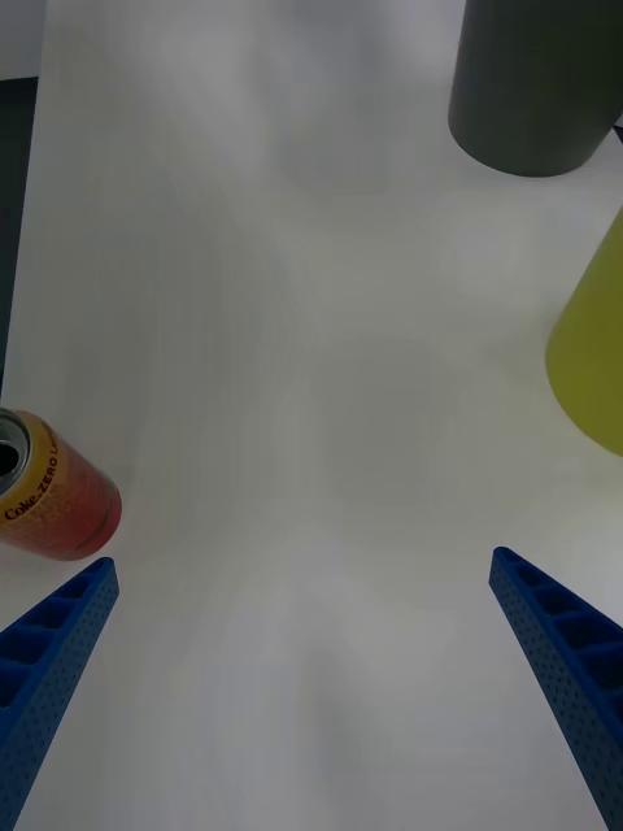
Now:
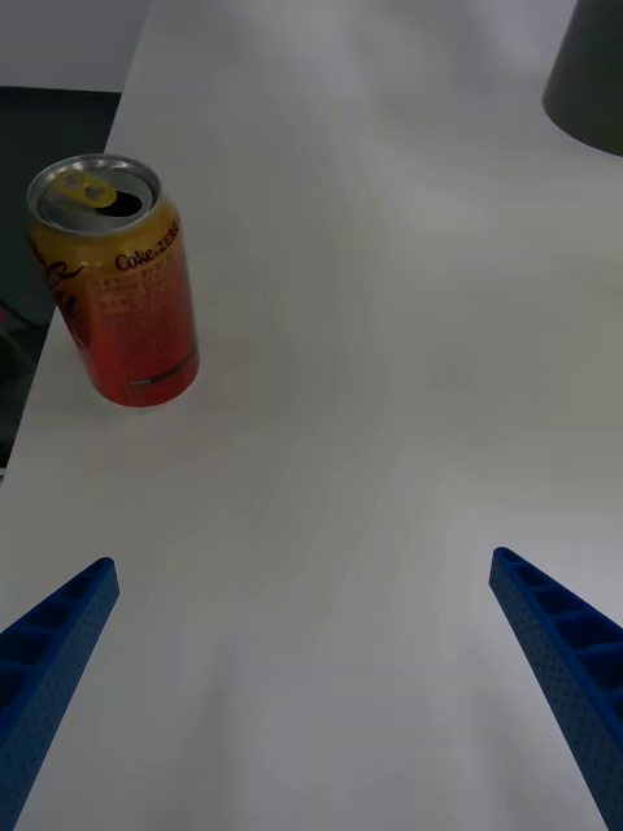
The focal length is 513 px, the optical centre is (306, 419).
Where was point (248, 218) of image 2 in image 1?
[156, 334]
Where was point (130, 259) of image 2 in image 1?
[17, 509]
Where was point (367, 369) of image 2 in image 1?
[272, 484]
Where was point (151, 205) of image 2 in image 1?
[26, 456]
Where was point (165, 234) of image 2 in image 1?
[44, 476]
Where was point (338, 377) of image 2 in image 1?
[245, 497]
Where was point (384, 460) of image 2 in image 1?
[288, 575]
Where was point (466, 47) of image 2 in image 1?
[369, 60]
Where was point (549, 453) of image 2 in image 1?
[438, 542]
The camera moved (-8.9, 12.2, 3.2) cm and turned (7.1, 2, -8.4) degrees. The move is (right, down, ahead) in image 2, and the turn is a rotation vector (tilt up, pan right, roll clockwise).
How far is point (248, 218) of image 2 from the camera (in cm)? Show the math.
In image 1: (156, 334)
Lens distortion: small
Without the rotation = (156, 334) rotated by (-7.1, -2, 8.4) degrees = (148, 375)
Disparity in y = 375 - 218 = 157 px
Pixels from centre = 375 - 419 = -44 px
Depth = (focal length · move down - pixels from centre · move ahead) / disparity = (513 · 12.2 - (-44) · 3.2) / 157 = (6258.6 - (-140.8)) / 157 = 6399.4 / 157 = 40.8 cm
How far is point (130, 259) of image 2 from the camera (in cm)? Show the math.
In image 1: (17, 509)
Lens distortion: small
Without the rotation = (17, 509) rotated by (-7.1, -2, 8.4) degrees = (-30, 532)
Disparity in y = 532 - 259 = 273 px
Pixels from centre = 532 - 419 = 113 px
Depth = (focal length · move down - pixels from centre · move ahead) / disparity = (513 · 12.2 - 113 · 3.2) / 273 = (6258.6 - 361.6) / 273 = 5897 / 273 = 21.6 cm
